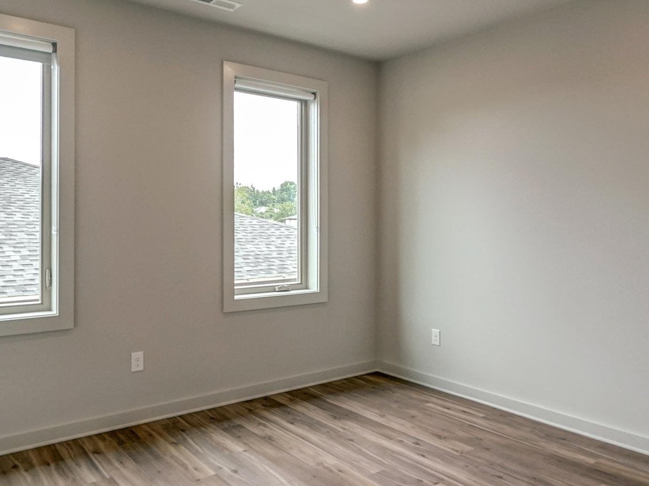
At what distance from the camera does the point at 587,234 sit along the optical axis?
3373 millimetres

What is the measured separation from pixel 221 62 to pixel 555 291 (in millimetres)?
2655

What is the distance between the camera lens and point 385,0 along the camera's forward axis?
341cm

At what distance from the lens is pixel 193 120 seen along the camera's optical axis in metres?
3.65

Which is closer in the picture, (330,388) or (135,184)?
(135,184)

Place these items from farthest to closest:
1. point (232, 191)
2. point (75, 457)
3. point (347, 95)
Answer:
point (347, 95), point (232, 191), point (75, 457)

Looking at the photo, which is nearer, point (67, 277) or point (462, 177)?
point (67, 277)

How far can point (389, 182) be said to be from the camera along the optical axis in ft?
15.4

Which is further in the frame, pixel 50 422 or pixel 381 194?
pixel 381 194

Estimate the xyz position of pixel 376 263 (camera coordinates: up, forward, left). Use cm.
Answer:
(-18, 480, -44)

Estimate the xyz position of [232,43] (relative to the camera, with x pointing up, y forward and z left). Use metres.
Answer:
(1.38, 3.85, 0.64)

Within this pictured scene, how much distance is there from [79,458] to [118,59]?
2.29 meters

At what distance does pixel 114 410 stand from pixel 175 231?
3.82ft

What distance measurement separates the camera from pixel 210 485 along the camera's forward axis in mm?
2615

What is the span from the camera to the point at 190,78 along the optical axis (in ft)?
11.9

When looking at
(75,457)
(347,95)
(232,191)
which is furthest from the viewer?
(347,95)

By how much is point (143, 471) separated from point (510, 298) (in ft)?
8.28

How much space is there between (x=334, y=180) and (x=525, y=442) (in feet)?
7.72

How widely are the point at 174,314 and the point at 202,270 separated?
35 cm

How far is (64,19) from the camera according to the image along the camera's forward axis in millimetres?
3140

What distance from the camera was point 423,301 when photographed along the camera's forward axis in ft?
14.4

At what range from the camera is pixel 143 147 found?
135 inches

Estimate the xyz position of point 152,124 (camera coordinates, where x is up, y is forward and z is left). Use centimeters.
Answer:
(74, 347, 108)
